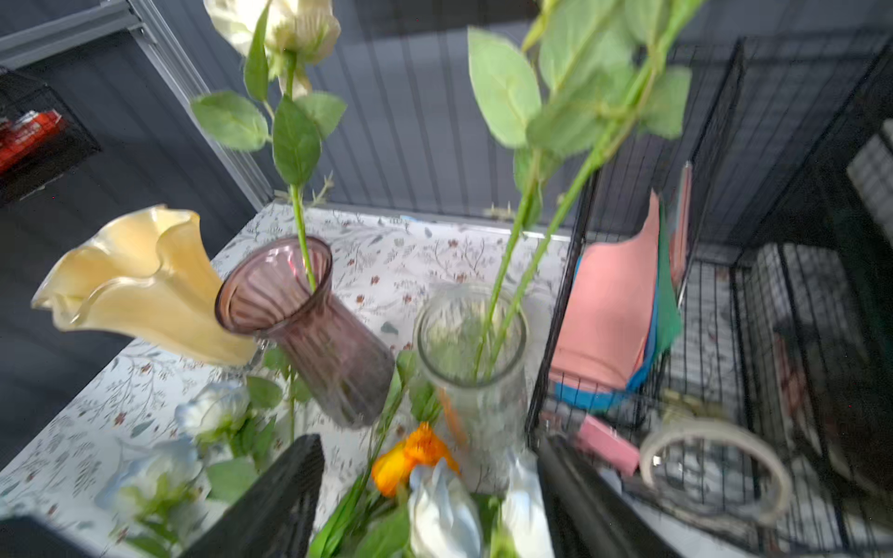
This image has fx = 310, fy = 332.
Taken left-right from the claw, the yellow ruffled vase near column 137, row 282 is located 26.2cm to the left.
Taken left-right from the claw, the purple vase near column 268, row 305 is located 14.9cm to the left.
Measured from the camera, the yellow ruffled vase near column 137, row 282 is 27.6cm away.
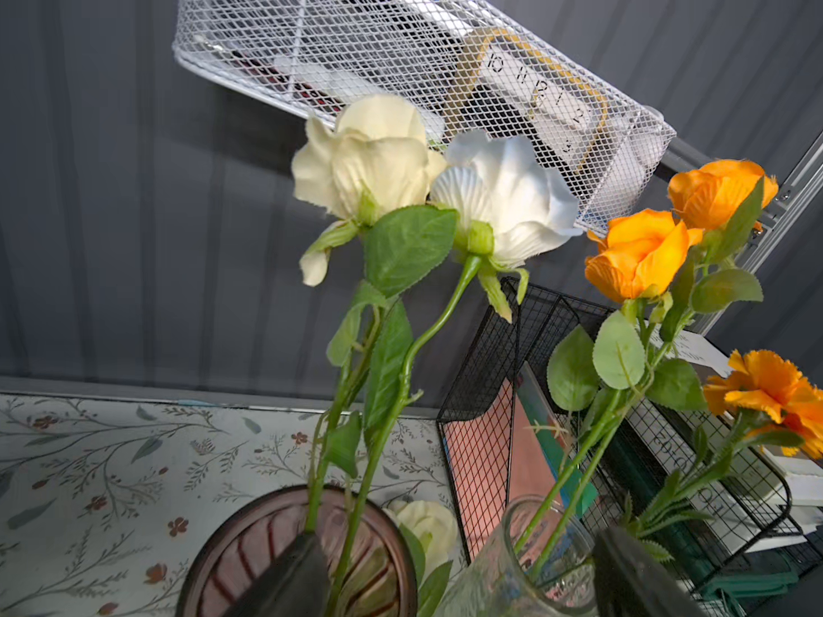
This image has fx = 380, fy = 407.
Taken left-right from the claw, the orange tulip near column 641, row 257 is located 12.3cm to the right.
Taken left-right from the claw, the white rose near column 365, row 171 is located 4.3cm to the left.
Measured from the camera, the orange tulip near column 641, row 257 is 24.8cm away.
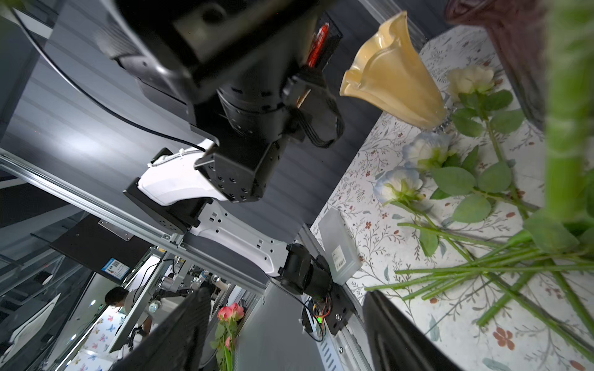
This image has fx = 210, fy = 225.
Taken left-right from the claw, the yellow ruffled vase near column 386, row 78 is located 16.4cm to the right.
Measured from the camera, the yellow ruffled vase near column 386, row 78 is 35.2cm away.
